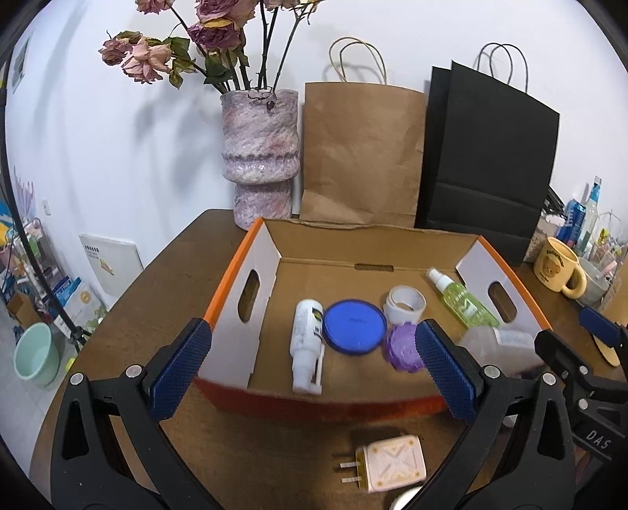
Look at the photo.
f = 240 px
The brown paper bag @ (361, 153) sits 36 cm from the camera.
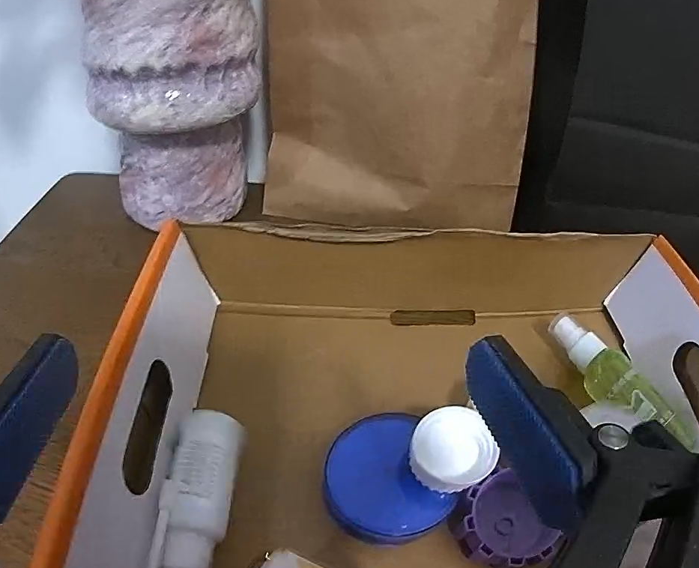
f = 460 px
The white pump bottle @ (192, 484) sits 18 cm from the camera.
